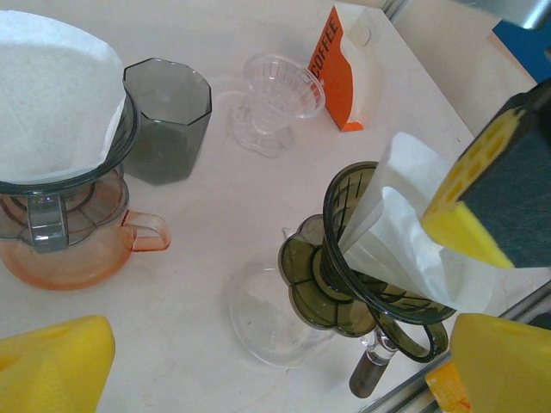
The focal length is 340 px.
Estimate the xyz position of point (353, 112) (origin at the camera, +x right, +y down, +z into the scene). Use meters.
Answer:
(0.118, -0.143, 0.514)

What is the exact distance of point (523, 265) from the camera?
0.416 feet

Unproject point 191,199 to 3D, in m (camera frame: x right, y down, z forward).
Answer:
(-0.092, -0.008, 0.371)

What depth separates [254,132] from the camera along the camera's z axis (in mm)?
455

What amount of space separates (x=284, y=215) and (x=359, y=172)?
197mm

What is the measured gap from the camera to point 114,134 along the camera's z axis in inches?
6.73

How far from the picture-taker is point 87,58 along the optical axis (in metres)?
0.184

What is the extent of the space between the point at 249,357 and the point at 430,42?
0.841m

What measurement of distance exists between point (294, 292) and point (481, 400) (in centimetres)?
16.3

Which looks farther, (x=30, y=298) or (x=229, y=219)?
(x=229, y=219)

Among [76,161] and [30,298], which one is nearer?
[76,161]

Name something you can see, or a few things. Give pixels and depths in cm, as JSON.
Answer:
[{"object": "coffee filter", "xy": [405, 232], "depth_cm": 16.7}, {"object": "dark green dripper", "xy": [314, 280], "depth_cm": 24.8}]

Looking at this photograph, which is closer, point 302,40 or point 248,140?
point 248,140

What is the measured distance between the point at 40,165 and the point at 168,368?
0.672 ft

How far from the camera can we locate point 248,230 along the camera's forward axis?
380mm

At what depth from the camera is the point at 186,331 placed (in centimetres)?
30.4

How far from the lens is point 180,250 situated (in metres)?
0.337

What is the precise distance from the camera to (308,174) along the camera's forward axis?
0.460 metres
